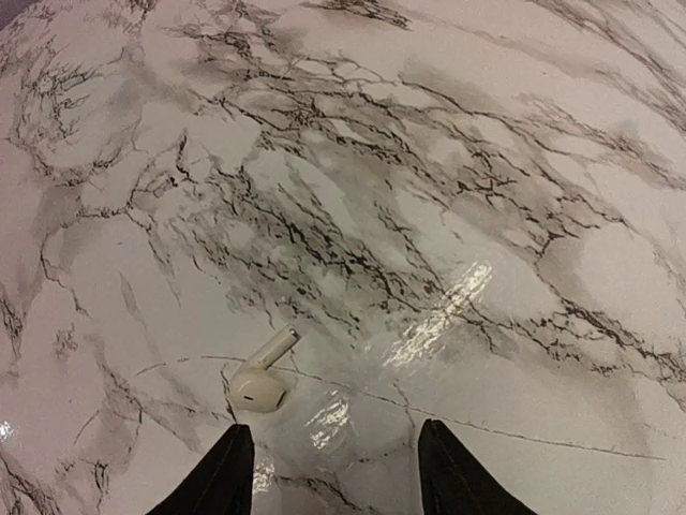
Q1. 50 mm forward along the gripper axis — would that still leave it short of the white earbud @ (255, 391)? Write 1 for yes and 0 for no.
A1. 0

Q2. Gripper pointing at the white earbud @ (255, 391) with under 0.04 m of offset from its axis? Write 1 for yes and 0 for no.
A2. 1

